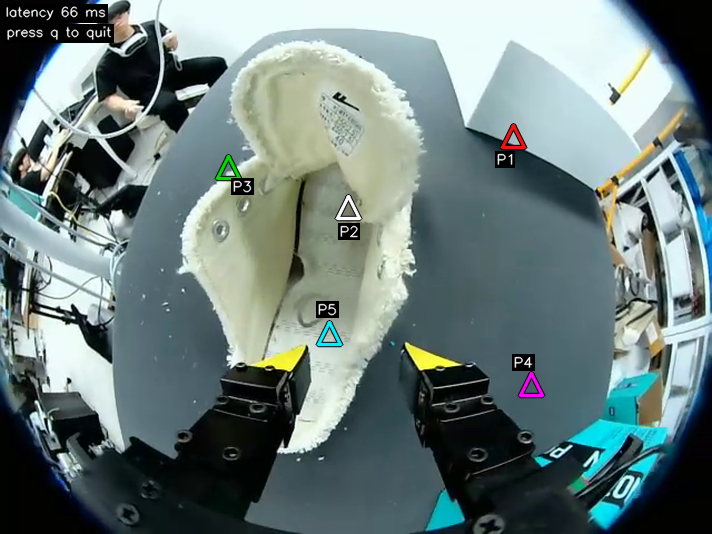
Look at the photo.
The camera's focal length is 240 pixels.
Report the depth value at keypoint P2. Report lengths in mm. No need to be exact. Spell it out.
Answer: One hundred ninety-three millimetres.
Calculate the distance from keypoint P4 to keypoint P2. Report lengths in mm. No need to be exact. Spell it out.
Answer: Two hundred forty-four millimetres.
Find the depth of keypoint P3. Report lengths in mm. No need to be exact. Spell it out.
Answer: Two hundred five millimetres.
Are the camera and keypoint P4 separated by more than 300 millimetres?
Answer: No.
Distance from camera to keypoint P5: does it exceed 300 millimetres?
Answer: No.
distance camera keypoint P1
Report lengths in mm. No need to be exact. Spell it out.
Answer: Two hundred twenty-seven millimetres.
